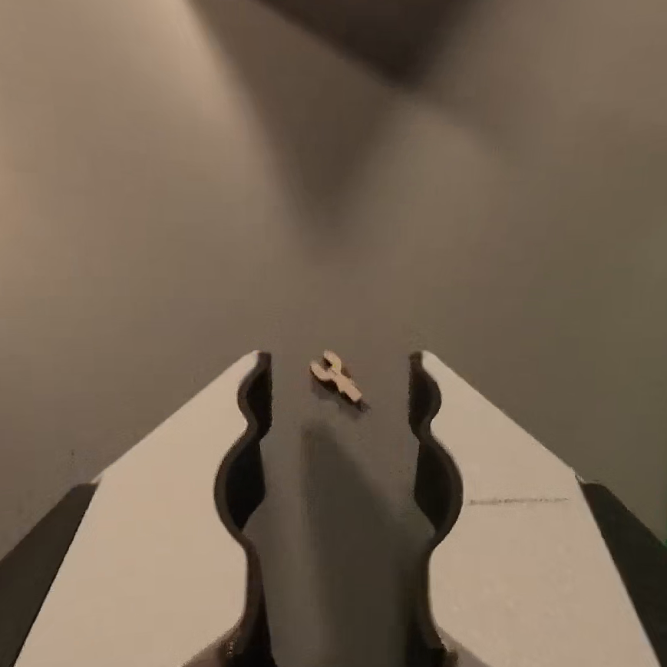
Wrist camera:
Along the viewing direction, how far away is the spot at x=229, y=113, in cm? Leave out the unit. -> 19.9
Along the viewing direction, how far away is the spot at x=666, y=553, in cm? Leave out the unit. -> 7.8
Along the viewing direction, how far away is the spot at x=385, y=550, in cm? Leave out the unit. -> 15.5
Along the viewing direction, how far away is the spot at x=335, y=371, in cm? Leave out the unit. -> 16.9
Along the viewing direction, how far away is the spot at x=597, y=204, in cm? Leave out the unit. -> 20.0
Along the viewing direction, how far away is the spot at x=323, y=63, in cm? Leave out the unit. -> 20.9
